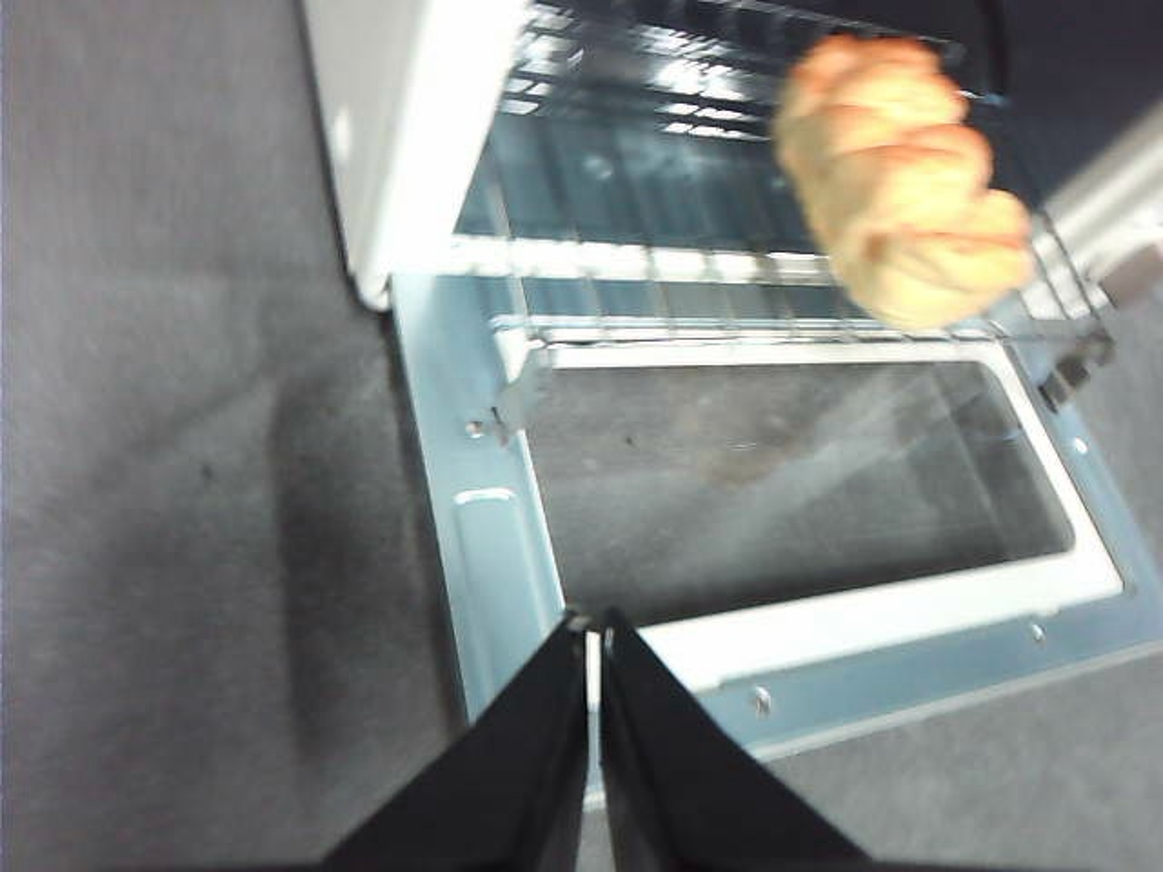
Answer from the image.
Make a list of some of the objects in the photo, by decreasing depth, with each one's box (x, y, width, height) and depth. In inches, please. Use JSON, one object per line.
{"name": "white toaster oven", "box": [305, 0, 858, 754], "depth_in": 13.1}
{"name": "braided bread loaf", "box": [772, 35, 258, 294], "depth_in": 10.2}

